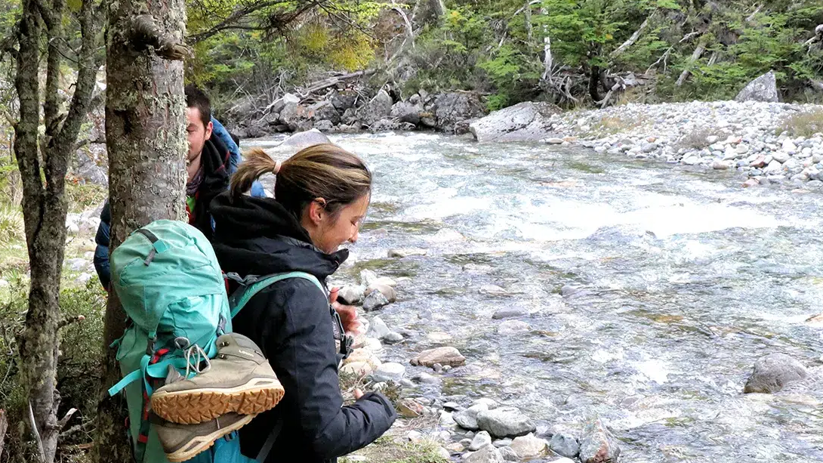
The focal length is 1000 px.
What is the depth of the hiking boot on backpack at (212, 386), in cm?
231.1
